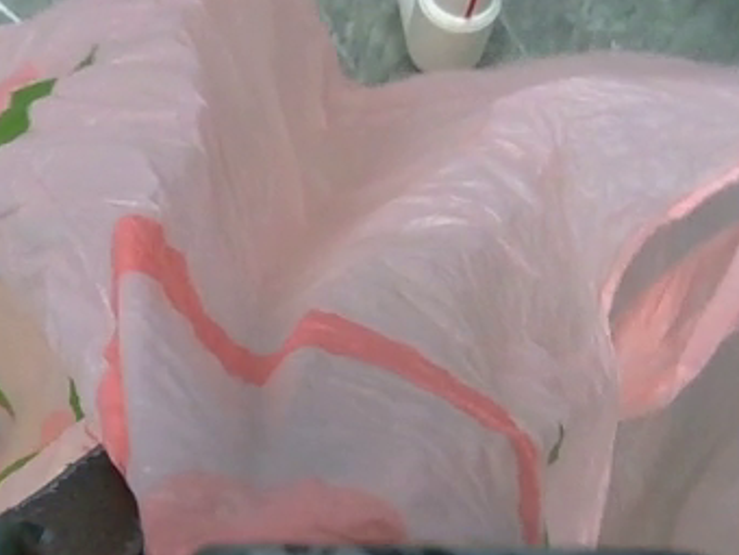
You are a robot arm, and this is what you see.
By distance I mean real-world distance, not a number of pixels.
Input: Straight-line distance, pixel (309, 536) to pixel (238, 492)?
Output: 0.012 meters
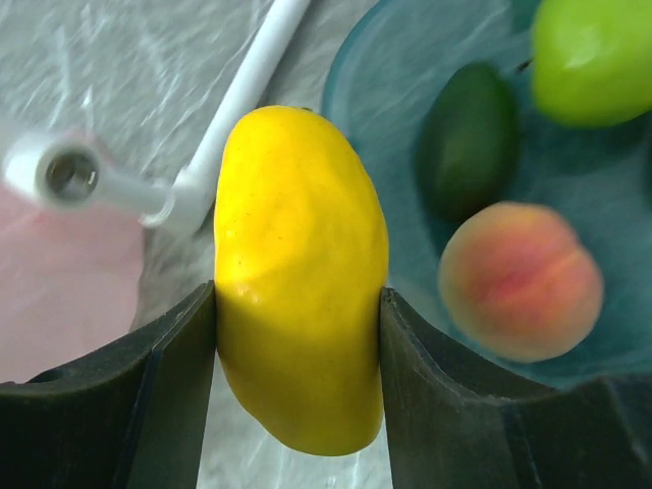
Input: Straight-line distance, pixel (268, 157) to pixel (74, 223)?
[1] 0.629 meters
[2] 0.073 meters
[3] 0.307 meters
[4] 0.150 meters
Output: 3
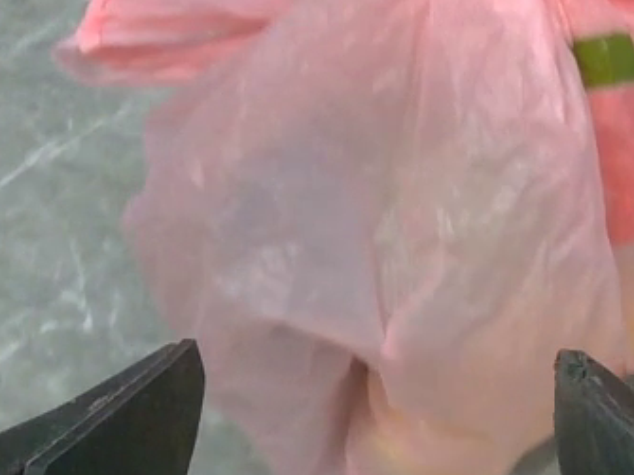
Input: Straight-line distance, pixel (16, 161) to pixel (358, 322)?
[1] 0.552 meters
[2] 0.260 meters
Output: 2
